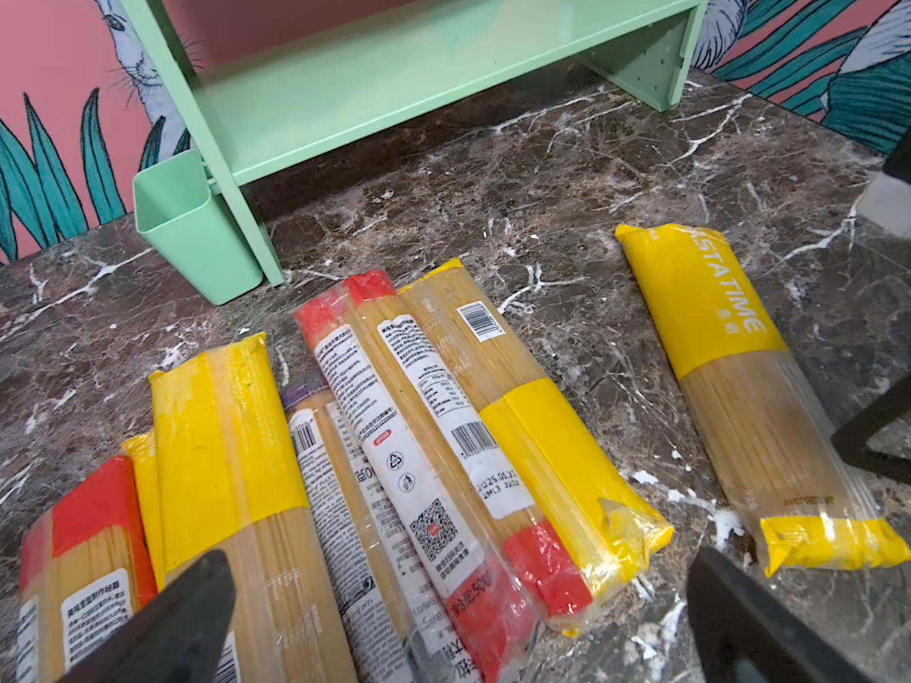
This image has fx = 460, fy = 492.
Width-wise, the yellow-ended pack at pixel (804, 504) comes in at 3.1 inches.
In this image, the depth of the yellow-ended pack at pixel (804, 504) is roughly 10.3 inches.
